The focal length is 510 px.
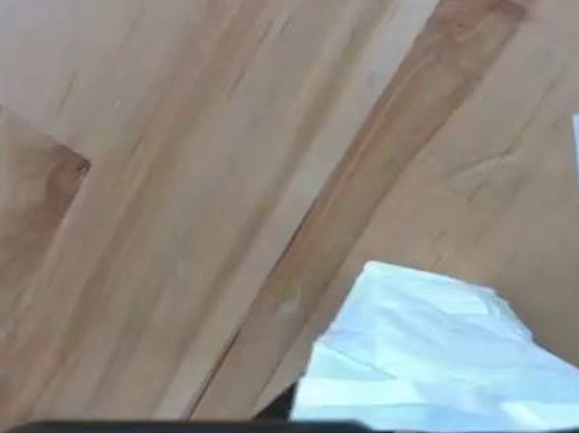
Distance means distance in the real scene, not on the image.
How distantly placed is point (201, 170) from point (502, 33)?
5.0cm

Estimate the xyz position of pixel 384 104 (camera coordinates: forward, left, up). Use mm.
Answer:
(76, -14, 17)

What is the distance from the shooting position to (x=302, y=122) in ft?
0.26

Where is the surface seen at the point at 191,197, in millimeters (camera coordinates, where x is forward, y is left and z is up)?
(85, 15, 3)

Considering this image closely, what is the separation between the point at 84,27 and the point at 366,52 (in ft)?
0.14

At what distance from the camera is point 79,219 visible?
0.09m

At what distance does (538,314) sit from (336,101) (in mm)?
47

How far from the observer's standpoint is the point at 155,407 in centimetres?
9.5

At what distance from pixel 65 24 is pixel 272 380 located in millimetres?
66

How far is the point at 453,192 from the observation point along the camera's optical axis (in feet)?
0.25

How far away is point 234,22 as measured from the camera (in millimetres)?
78

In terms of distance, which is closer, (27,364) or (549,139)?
(549,139)

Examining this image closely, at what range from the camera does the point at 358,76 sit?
0.08 meters

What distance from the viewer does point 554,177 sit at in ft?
0.24

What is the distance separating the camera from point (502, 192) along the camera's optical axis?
0.07 metres

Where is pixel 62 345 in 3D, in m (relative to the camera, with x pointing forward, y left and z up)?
(0.095, 0.040, -0.023)

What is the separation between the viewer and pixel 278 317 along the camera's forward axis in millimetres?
86

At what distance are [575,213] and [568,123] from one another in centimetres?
1.4

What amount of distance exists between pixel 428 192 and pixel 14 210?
6.9 centimetres

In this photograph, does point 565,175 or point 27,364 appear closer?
point 565,175

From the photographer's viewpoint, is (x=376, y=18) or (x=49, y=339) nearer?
(x=376, y=18)
